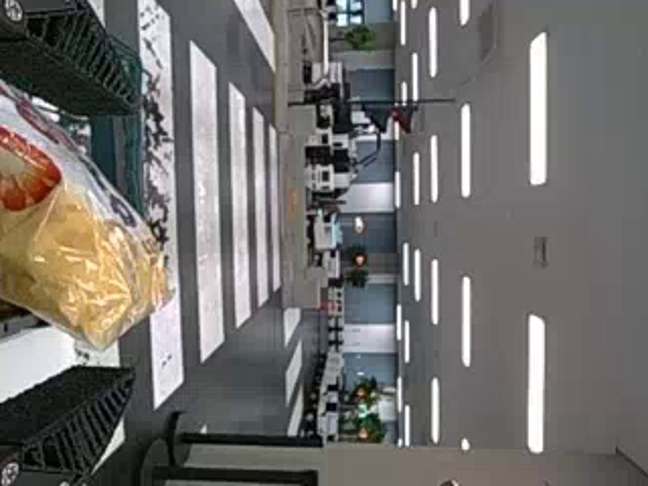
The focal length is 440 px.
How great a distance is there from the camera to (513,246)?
458.1 centimetres

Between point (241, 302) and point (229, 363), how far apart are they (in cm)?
64.1

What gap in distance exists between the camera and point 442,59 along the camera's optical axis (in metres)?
7.554

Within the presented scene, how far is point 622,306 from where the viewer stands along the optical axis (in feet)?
9.058

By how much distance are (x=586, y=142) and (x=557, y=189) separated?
1.686 ft

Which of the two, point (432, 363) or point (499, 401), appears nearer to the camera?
point (499, 401)

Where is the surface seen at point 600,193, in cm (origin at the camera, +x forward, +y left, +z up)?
(298.7, -182.3, 32.9)

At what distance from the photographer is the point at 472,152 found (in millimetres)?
6003

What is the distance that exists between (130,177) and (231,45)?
4044mm

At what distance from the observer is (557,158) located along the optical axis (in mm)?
3572

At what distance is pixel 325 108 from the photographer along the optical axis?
8.730m

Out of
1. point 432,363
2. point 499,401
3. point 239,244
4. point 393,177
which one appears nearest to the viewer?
point 239,244

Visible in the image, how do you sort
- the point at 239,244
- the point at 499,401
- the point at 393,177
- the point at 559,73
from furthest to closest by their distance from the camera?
the point at 393,177, the point at 499,401, the point at 239,244, the point at 559,73

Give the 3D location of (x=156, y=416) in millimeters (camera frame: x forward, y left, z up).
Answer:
(2350, 915, -949)

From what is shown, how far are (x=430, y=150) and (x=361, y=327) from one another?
706.5 cm

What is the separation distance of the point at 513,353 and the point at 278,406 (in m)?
3.208

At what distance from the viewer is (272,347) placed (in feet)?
18.798

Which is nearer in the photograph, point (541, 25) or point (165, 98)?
point (165, 98)

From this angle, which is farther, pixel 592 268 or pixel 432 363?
pixel 432 363

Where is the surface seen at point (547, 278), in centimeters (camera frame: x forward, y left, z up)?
(378.9, -187.6, -29.8)

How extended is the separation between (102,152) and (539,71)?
425.4 cm

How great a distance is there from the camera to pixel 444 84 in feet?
24.179

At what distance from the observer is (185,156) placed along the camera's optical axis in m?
2.811
